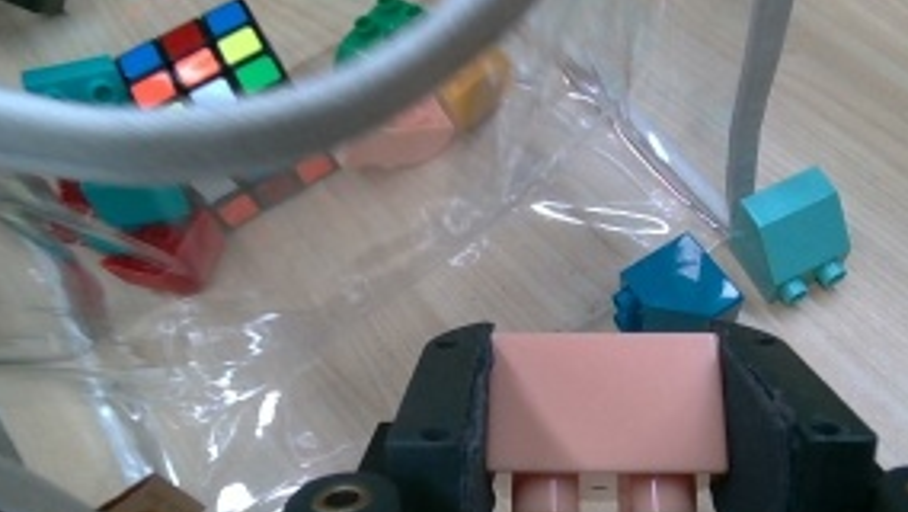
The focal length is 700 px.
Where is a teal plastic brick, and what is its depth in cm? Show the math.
Location: (791, 238)
Edges: (742, 263), (841, 218)
Span in the image = √((841 - 742)² + (263 - 218)²) = 109 px
Physical span ≈ 3.7 cm
Depth = focal length × physical span / span in the image = 700 × 3.7 / 109 = 23.8 cm
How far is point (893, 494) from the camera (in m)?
0.068
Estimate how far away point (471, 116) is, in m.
0.310
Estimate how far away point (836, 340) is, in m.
0.251
